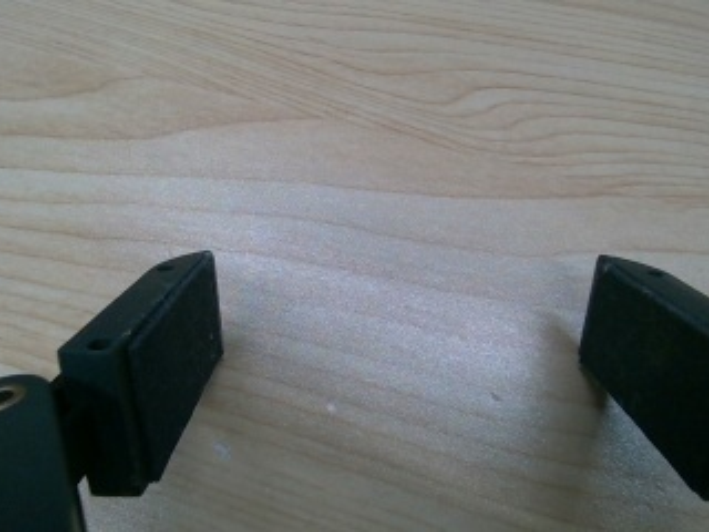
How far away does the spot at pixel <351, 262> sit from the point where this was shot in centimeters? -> ~11.1 centimetres
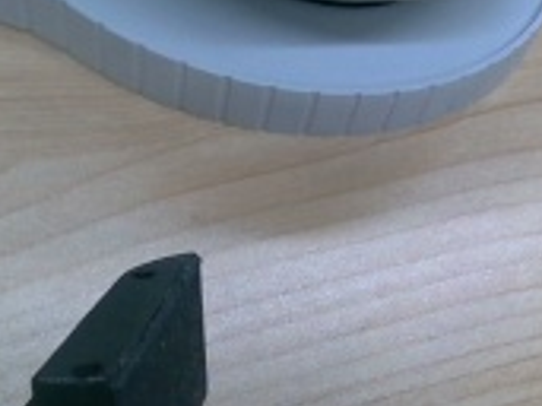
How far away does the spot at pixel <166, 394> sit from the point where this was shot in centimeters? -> ~8.5 centimetres
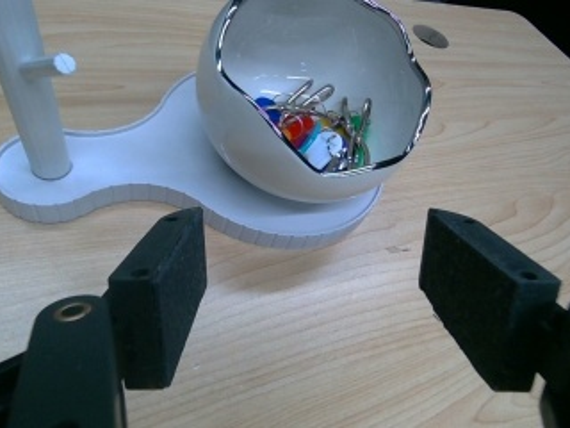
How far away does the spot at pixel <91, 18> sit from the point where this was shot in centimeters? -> ~31.6 centimetres
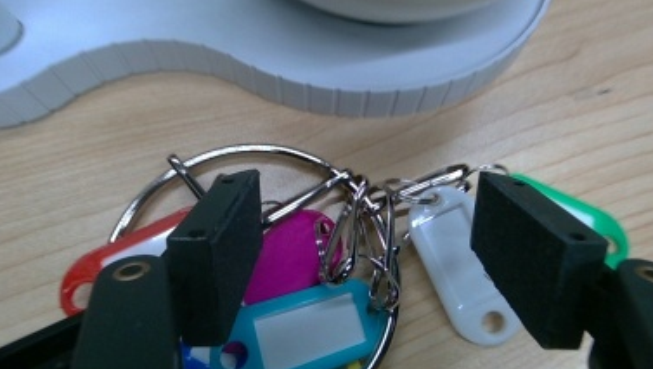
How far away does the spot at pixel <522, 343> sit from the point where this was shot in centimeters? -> ~10.9 centimetres
